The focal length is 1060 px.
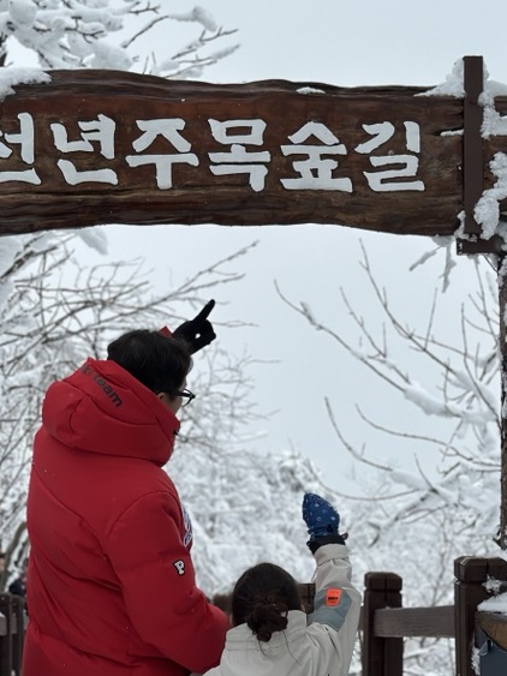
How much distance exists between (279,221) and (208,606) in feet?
5.16

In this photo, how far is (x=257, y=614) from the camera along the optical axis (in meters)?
2.67

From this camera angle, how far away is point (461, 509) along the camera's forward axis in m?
9.66

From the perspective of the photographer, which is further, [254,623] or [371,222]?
[371,222]

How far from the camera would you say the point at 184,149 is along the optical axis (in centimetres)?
378

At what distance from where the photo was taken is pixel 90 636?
282 cm

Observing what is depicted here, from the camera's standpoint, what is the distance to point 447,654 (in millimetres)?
17856

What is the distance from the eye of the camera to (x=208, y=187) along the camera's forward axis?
377 cm

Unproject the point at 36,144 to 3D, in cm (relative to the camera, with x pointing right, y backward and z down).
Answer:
(-77, -376, -69)

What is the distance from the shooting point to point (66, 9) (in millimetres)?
6091

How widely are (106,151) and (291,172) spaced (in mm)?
662

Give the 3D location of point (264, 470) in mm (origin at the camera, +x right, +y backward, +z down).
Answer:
(268, -24858, 3116)

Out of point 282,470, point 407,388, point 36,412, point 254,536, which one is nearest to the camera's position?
point 407,388

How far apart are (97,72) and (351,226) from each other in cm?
108

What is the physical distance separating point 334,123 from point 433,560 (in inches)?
949

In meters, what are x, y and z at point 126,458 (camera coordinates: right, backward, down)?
(-0.35, -2.90, 0.33)

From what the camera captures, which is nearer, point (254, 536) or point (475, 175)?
point (475, 175)

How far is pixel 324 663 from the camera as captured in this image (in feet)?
9.17

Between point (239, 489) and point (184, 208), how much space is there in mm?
22021

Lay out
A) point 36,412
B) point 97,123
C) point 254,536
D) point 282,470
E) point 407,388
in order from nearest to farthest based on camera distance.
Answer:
point 97,123
point 407,388
point 36,412
point 254,536
point 282,470

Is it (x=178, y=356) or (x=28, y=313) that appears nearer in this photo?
(x=178, y=356)

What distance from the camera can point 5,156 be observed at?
3751mm

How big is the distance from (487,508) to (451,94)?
21.0 feet
